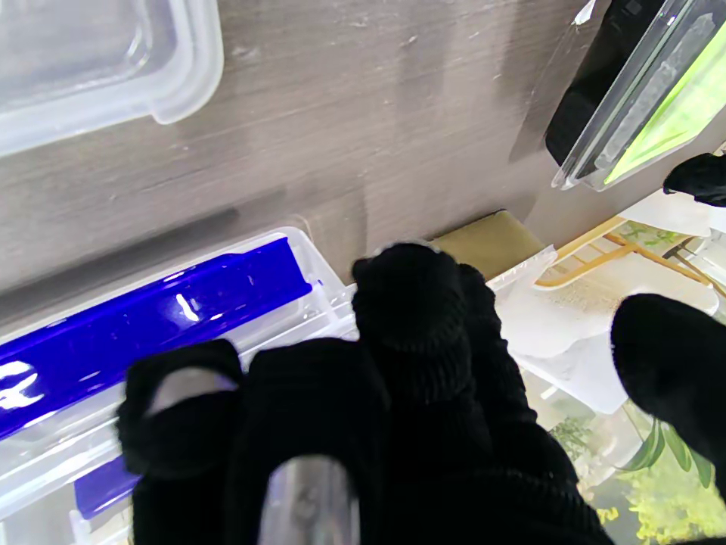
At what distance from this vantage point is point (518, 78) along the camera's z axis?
0.221 metres

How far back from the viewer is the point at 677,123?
0.247 m

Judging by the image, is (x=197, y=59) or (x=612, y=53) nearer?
(x=197, y=59)

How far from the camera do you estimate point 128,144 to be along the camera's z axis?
139 mm

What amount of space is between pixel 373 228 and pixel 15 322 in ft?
0.574

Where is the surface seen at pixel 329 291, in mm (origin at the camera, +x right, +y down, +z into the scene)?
(-14, 9, 189)

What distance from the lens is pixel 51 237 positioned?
152 mm

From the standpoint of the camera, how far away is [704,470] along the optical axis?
1.272 ft

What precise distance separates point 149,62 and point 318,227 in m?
0.126

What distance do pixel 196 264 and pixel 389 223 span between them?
0.124 m

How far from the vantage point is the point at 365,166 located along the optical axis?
0.695 feet

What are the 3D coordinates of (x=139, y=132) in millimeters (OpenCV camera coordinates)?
(-71, -44, 138)

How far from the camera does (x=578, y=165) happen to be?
259 millimetres

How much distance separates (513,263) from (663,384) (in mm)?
266

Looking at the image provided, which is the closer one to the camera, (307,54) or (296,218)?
(307,54)

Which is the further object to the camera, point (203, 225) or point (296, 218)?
point (296, 218)

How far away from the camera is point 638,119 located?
22.0 centimetres
